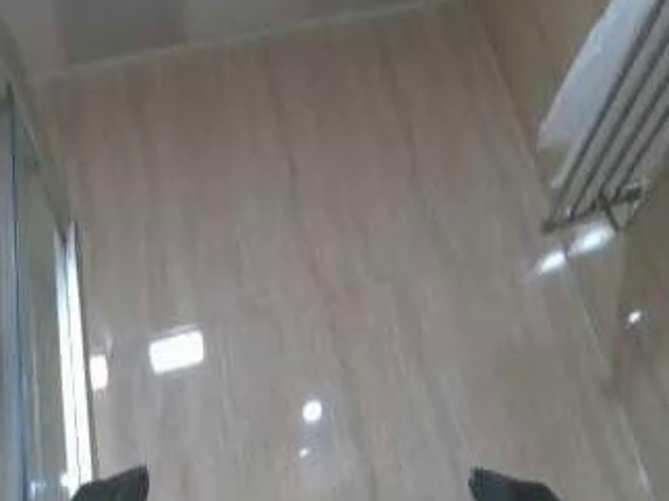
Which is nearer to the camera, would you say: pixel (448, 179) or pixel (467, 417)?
Pixel (467, 417).
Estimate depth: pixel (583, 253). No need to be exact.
The depth is 144cm.
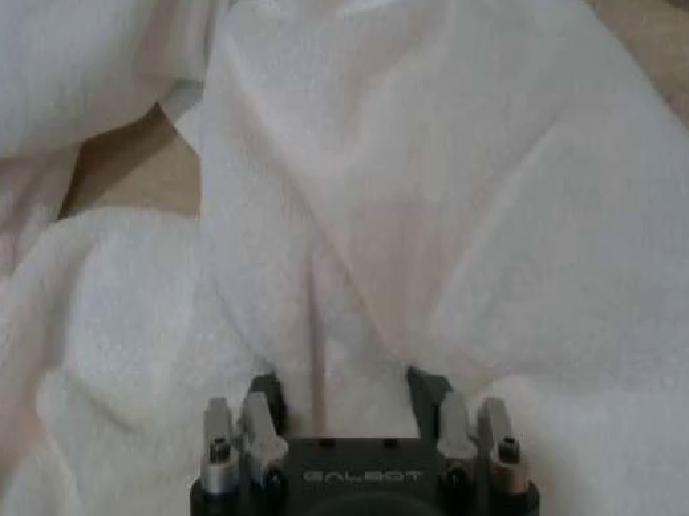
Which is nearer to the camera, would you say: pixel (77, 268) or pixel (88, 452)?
Pixel (88, 452).
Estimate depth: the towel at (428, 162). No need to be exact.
The depth is 25cm.
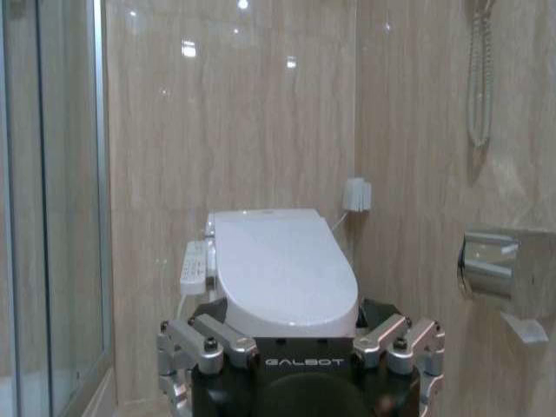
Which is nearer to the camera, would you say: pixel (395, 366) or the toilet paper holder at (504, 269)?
Pixel (395, 366).
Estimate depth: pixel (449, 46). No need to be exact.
The depth is 80cm.
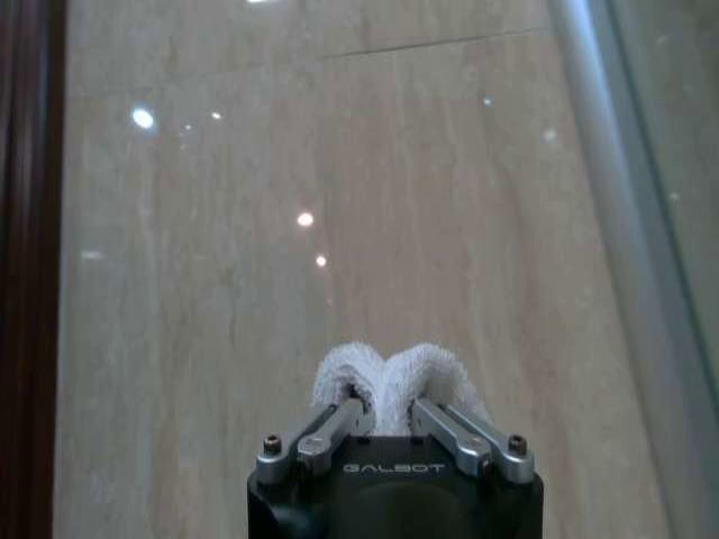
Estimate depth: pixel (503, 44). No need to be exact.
The depth is 36cm.
